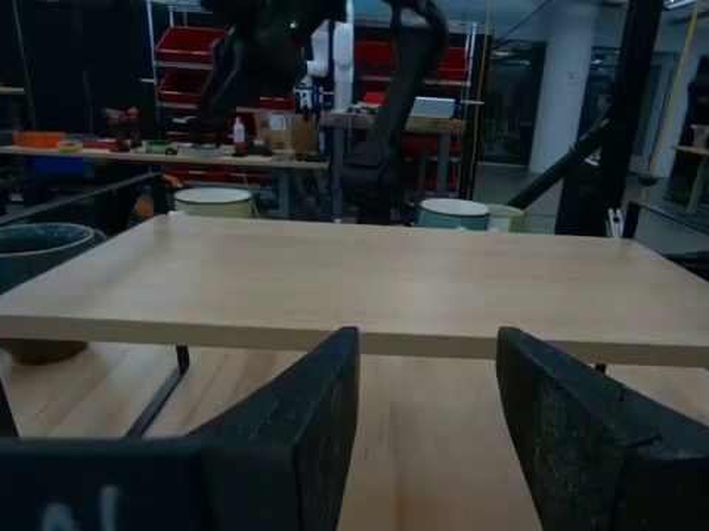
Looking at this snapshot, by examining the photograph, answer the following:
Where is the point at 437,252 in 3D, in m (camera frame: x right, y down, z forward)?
(0.059, -0.009, 0.330)

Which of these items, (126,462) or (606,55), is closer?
(126,462)

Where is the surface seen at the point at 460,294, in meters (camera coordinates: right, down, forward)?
(0.060, 0.016, 0.265)

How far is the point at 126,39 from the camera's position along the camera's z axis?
137.59 inches

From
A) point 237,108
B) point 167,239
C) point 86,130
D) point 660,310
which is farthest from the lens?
point 86,130

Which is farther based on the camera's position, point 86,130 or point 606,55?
point 86,130

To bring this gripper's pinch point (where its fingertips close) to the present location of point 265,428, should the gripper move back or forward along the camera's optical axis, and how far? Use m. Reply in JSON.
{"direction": "back", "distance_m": 0.046}

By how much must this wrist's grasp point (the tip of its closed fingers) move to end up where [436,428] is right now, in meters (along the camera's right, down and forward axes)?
(0.046, 0.110, 0.267)

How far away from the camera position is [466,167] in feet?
11.693

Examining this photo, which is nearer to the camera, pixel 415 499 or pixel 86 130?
pixel 415 499

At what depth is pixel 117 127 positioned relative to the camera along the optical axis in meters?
3.671

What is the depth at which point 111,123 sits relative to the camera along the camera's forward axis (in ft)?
12.006

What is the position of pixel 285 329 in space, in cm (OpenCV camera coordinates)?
(-3.1, 3.0, 22.4)

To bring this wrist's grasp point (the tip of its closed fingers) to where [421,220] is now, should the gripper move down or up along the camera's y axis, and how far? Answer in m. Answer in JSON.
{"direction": "up", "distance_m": 0.079}

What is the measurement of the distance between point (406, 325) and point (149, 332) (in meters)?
0.120

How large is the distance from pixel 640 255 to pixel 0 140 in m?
4.512

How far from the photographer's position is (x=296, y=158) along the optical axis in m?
2.706

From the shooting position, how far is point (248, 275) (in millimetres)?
281

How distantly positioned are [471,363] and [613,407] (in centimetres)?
42.1

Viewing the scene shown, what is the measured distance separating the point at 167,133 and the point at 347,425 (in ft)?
13.094

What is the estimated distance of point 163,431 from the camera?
36.8 centimetres

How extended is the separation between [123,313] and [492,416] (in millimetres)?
293

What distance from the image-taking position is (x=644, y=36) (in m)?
0.639

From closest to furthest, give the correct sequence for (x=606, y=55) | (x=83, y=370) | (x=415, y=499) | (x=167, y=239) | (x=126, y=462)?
(x=126, y=462)
(x=415, y=499)
(x=167, y=239)
(x=83, y=370)
(x=606, y=55)

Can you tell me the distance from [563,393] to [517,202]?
0.752 m

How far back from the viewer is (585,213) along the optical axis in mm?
795

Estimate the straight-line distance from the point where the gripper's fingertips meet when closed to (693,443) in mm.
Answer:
58
